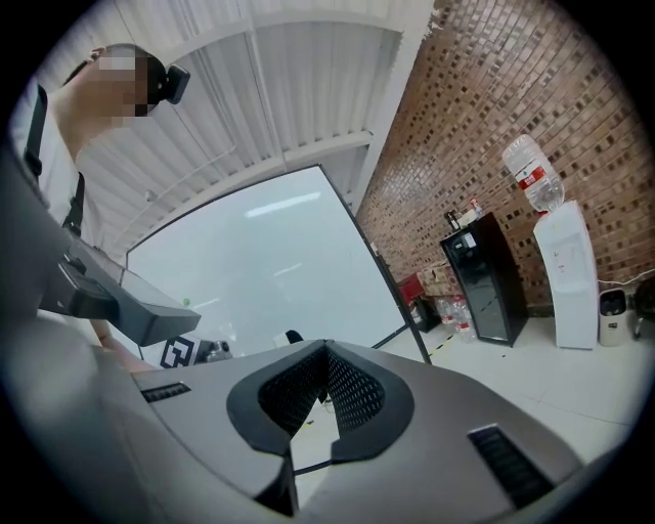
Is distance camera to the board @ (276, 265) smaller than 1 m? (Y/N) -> Y
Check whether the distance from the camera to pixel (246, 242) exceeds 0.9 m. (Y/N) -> N
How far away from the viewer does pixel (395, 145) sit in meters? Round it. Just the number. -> 1.8
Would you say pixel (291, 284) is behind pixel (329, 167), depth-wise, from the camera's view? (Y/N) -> N
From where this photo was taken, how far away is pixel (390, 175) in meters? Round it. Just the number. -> 2.2
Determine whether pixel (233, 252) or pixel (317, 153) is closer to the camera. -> pixel (233, 252)
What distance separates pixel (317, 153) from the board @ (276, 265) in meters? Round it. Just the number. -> 2.1
